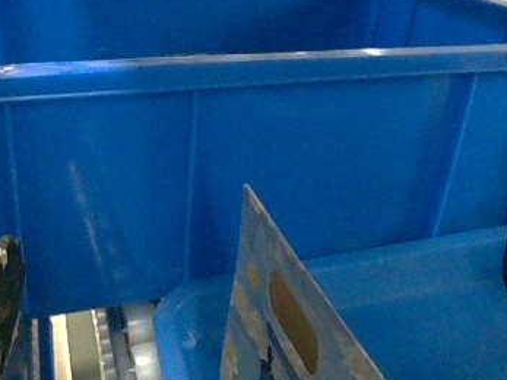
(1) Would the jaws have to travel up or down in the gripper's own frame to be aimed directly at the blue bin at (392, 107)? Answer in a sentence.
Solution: Go down.
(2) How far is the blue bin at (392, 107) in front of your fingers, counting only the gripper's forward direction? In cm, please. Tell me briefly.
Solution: Approximately 25.5 cm.
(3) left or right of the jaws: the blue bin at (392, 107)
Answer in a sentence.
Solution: The answer is right.
